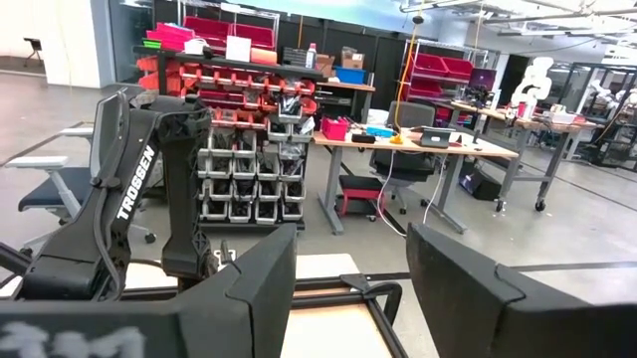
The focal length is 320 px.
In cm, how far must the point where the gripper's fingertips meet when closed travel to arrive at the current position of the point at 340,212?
277.6

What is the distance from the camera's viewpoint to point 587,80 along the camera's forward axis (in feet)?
16.97

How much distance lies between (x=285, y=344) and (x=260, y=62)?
1.82 metres

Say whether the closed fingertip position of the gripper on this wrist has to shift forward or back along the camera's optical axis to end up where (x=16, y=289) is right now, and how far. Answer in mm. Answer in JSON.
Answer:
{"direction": "forward", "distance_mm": 187}

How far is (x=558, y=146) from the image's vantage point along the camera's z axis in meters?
3.48

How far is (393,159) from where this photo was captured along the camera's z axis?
3024 mm

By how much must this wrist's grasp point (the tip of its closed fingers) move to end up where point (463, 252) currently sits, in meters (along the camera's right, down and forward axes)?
(0.026, 0.000, -0.028)

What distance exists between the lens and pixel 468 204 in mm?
3633

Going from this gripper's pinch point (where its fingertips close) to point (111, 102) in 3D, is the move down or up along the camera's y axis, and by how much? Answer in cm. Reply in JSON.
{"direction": "up", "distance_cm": 44.7}

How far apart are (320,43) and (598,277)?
434.3 centimetres

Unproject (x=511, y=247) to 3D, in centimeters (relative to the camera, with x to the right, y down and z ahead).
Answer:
(170.0, 59.3, 283.9)

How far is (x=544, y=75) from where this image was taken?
3.11 metres

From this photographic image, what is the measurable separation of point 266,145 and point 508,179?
2603 millimetres

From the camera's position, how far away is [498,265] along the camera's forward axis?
7.4cm

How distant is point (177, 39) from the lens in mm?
2249

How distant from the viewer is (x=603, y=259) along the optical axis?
282.7 centimetres

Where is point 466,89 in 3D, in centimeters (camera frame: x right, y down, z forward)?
(211.8, -131.2, 463.3)

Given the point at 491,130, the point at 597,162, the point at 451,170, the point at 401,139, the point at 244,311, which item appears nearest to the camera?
the point at 244,311

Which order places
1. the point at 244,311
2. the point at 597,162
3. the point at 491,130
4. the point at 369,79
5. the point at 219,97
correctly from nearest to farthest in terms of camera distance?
the point at 244,311
the point at 219,97
the point at 491,130
the point at 369,79
the point at 597,162

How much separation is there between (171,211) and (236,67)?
1.67 meters

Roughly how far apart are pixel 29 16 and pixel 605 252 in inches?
314.43

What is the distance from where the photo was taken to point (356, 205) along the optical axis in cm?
299.9

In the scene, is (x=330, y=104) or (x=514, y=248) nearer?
(x=514, y=248)

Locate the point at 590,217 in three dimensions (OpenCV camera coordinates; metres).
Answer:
(3.142, 0.427, 3.692)

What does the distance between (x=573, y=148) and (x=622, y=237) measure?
9.783 feet

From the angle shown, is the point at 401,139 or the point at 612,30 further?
the point at 612,30

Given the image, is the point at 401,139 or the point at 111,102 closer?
the point at 111,102
